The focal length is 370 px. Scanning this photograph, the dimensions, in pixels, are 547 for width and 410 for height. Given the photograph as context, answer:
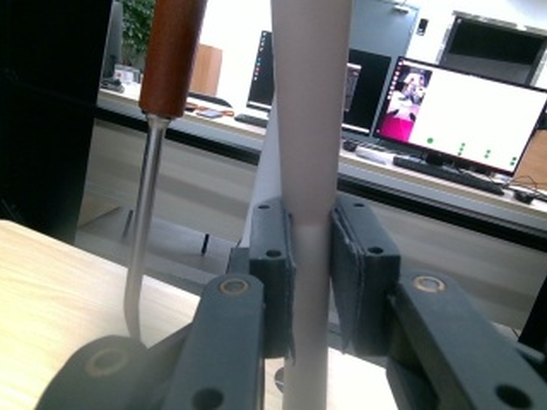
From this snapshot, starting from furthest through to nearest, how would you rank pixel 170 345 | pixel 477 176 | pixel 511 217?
pixel 477 176 > pixel 511 217 > pixel 170 345

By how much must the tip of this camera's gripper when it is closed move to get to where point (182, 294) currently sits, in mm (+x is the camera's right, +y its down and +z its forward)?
(-142, 125, 430)

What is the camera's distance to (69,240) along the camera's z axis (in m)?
1.391

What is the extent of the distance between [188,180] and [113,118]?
46.9cm

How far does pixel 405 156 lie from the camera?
167.8 centimetres

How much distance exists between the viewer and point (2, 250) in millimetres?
545

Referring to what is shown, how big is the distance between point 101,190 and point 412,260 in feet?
4.626

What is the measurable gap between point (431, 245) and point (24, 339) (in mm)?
1363

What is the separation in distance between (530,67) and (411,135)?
3.069 meters

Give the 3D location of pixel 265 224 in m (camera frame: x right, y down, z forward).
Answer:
(-0.002, 0.005, 0.091)

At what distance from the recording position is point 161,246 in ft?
6.427

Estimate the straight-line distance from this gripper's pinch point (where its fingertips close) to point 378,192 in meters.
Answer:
0.977

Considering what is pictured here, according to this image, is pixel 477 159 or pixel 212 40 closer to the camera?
pixel 477 159

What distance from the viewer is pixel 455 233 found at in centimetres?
140.6

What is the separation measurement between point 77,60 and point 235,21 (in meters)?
3.132

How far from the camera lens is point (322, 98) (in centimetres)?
8.4

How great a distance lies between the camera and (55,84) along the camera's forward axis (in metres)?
1.236

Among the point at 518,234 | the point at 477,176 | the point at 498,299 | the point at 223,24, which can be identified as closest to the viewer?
the point at 518,234

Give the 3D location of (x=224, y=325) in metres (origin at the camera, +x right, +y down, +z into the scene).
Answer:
(-0.008, 0.020, 0.061)

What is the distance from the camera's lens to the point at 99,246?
6.107 feet

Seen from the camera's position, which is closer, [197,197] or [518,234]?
[518,234]

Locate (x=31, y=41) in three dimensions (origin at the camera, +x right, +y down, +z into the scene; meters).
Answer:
(-0.796, -0.538, 1.214)

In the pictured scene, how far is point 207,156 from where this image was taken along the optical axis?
1562 millimetres

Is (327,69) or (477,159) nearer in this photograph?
(327,69)

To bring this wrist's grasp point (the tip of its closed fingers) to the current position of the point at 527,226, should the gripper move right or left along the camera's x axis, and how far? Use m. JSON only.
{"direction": "right", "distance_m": 0.830}

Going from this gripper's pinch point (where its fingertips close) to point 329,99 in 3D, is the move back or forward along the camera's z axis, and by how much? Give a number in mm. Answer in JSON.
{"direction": "back", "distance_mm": 28}

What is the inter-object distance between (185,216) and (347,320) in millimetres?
1626
